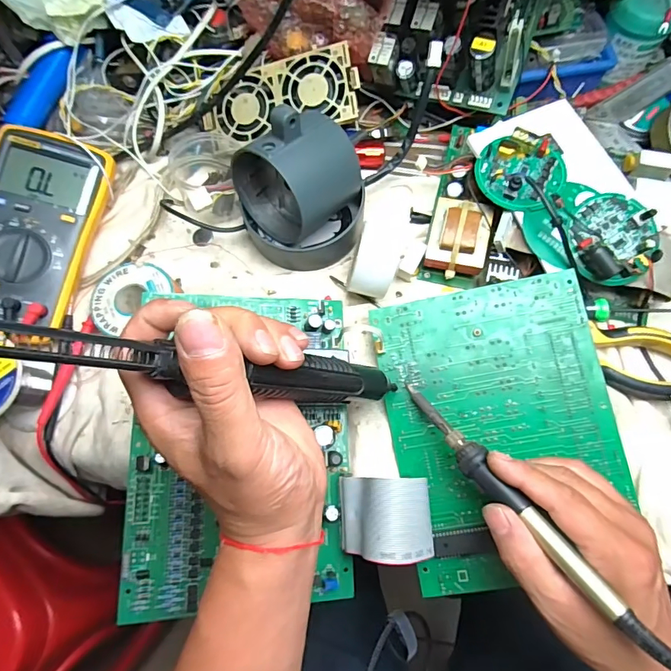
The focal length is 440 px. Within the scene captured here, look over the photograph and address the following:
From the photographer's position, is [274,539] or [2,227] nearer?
[274,539]

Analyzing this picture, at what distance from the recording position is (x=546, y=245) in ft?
1.14

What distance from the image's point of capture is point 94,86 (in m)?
0.43

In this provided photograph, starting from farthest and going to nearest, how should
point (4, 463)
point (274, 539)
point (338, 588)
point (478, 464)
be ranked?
point (4, 463)
point (338, 588)
point (478, 464)
point (274, 539)

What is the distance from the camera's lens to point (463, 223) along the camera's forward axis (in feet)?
1.20

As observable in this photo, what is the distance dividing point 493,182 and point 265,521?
1.004ft

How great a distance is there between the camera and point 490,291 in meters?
0.34

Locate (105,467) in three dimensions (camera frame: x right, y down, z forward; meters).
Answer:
(-0.186, 0.106, 0.357)

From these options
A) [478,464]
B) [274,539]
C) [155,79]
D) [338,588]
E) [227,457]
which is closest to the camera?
[227,457]

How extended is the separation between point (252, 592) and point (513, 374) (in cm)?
23.3

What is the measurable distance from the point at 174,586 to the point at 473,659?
328 mm

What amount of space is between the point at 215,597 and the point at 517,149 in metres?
0.37

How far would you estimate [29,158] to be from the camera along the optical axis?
0.37 meters

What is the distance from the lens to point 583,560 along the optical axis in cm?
24.8

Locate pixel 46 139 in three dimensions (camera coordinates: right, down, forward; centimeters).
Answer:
(-24.6, -16.7, 37.6)

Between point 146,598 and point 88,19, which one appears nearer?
point 146,598

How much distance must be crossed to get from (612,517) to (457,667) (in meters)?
0.32

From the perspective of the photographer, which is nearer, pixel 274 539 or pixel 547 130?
pixel 274 539

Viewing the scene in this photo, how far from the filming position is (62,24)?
40.9 cm

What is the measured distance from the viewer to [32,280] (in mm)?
362

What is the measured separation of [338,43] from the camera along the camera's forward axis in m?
0.38

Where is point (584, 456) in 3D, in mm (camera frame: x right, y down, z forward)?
(180, 87, 319)

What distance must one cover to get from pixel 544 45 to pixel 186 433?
45.6cm
